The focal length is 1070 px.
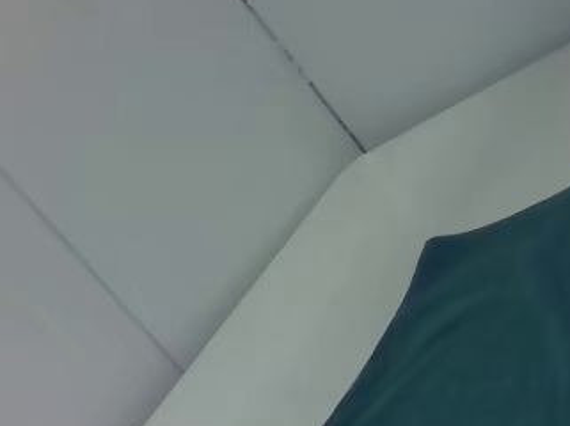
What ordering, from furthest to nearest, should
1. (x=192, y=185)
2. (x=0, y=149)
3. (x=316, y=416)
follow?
1. (x=192, y=185)
2. (x=0, y=149)
3. (x=316, y=416)

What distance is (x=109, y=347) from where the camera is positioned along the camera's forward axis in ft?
3.303

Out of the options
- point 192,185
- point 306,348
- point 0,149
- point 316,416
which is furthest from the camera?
point 192,185

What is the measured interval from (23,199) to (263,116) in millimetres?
313

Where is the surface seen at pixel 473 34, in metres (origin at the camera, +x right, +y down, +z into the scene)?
(0.187, -0.178, 1.078)

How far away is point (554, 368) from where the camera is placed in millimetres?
563

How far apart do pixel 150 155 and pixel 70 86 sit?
105 millimetres

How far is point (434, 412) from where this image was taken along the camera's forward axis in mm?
611

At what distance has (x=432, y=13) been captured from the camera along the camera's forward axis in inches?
42.76

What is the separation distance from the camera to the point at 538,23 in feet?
3.387

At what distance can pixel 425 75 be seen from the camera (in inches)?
45.05

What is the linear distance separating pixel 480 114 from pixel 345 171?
235 millimetres

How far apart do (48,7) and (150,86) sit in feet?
0.417

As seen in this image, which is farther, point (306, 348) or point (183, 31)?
point (183, 31)

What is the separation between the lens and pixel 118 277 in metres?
1.031

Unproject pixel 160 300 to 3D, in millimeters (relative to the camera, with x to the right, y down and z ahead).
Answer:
(-122, 87, 1054)

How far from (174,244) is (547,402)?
1.956 ft

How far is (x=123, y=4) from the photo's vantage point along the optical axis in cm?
111.0

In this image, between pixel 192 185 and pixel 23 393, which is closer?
pixel 23 393

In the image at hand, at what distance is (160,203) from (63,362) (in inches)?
7.76

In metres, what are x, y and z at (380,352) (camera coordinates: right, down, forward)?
(0.065, 0.094, 0.727)

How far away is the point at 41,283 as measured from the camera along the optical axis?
0.980 metres

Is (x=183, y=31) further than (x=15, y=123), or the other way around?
(x=183, y=31)
